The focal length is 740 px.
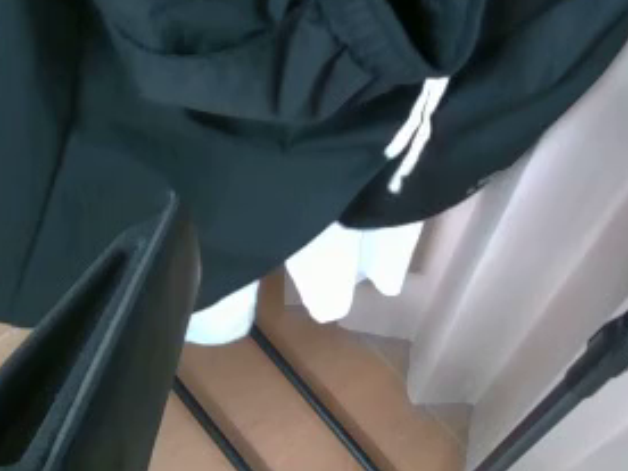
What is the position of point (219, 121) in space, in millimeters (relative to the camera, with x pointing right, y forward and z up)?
(-60, 508, 75)

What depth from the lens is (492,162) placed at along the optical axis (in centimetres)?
65.6

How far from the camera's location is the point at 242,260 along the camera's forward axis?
2.050 feet

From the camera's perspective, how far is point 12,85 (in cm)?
42.6

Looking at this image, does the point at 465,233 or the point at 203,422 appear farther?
the point at 203,422

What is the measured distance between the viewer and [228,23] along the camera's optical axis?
0.41 meters

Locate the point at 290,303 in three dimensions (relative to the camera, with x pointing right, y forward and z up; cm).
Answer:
(-3.9, 137.8, -12.6)

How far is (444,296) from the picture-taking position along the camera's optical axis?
1.00 m

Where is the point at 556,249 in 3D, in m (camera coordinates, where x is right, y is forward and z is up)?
(0.292, 0.858, -0.016)

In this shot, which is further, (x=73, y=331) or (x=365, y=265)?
(x=365, y=265)

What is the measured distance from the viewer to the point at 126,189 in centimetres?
52.0

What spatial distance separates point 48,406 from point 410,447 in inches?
47.22

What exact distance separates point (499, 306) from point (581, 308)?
0.14 m

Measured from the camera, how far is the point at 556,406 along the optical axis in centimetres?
55.3

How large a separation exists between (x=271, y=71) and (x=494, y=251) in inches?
19.33

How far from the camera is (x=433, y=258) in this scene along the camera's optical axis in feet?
3.32

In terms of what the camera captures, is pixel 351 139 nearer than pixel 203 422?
Yes

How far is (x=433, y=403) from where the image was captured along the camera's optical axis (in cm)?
121.9

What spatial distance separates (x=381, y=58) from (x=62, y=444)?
14.32 inches

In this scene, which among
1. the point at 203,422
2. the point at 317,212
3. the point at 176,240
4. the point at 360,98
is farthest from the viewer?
the point at 203,422

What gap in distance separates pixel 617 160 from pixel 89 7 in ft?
1.78

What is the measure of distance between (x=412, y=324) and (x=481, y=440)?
0.23 m

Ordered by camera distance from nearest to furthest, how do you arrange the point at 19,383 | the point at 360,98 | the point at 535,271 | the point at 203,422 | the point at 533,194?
1. the point at 19,383
2. the point at 360,98
3. the point at 533,194
4. the point at 535,271
5. the point at 203,422
